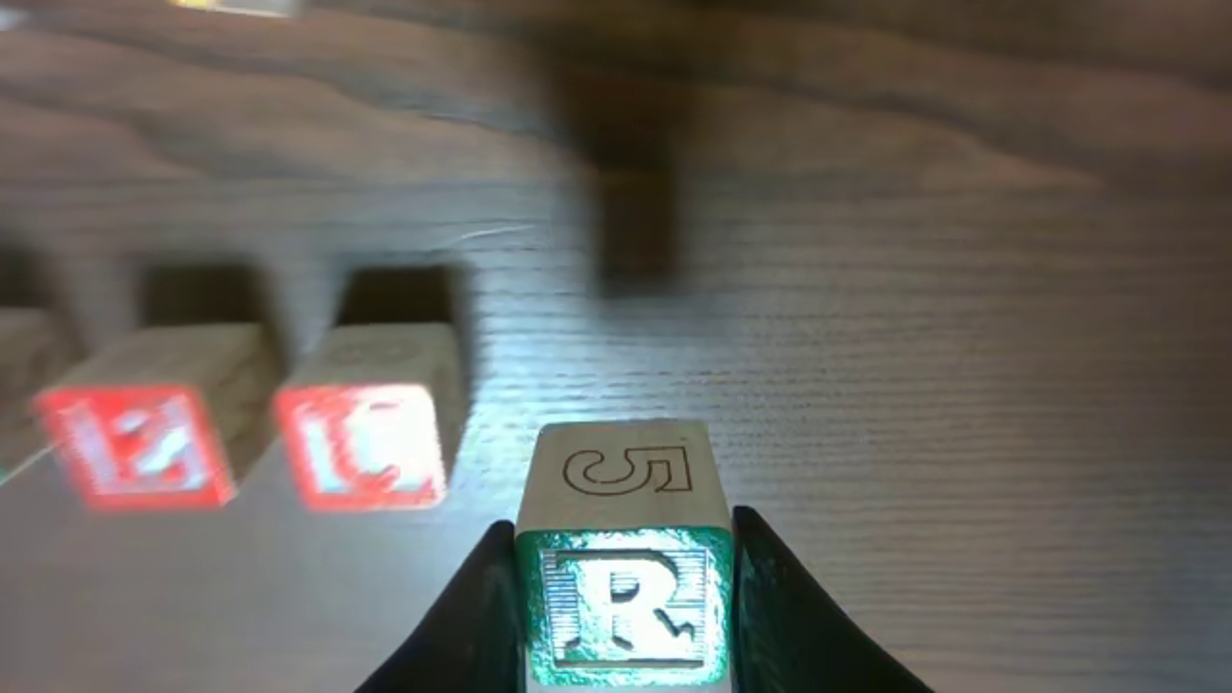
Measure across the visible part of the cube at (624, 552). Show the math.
Real size ~ 2.9 cm
Endpoints: (516, 552), (732, 552)
Size in pixels = 732 - 516 = 216 px
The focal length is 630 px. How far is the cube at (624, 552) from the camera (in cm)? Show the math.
Depth = focal length * real size / size in pixels = 630 * 2.9 / 216 = 8.5 cm
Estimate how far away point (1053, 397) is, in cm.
16.4
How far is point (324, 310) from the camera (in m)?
0.147
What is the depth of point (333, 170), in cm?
13.3
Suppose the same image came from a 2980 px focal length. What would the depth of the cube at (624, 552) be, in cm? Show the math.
Depth = focal length * real size / size in pixels = 2980 * 2.9 / 216 = 40.0 cm
